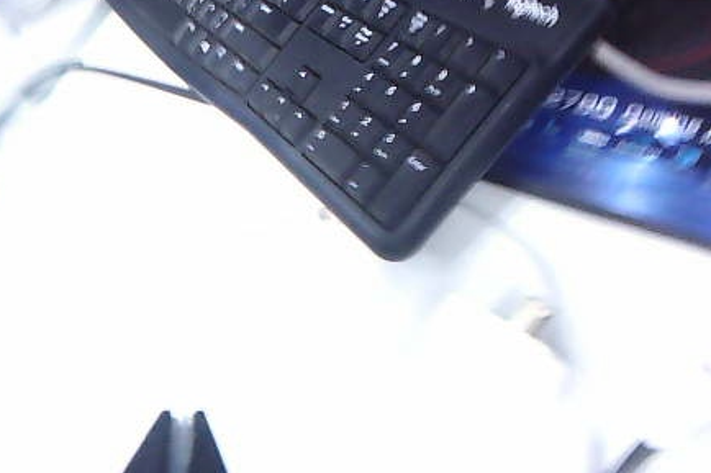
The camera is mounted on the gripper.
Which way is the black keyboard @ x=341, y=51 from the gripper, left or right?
right
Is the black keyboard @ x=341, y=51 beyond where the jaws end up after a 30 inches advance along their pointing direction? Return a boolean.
false
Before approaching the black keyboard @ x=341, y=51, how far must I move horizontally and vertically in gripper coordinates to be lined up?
2.1 inches to the right, 3.7 inches down
